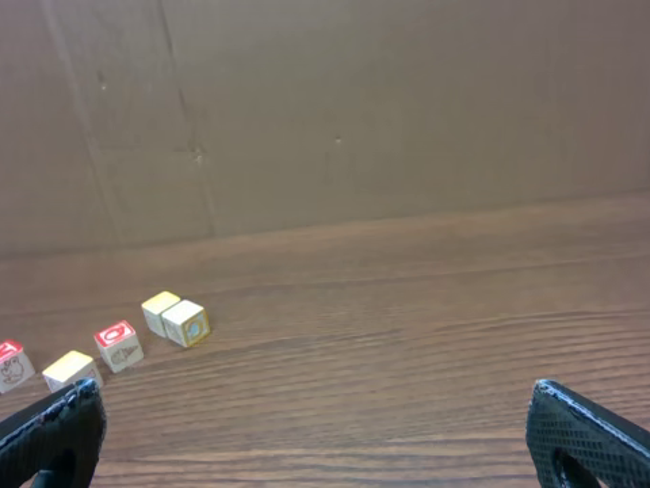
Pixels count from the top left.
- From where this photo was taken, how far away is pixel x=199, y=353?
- 40.7 centimeters
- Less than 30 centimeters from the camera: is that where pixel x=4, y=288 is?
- no
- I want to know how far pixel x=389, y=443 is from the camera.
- 29.8 centimeters
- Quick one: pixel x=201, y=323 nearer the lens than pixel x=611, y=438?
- no
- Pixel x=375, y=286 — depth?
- 47.3 centimeters
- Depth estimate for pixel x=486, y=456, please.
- 28.1 centimeters
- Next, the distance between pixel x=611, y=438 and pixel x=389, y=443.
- 25.0 centimeters
